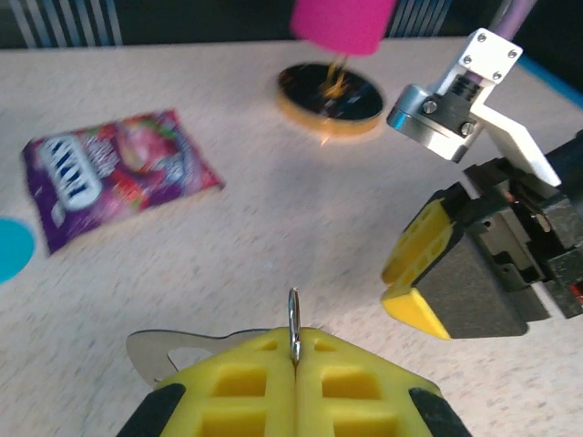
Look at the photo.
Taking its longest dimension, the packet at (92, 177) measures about 157mm.
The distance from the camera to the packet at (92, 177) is 320mm.
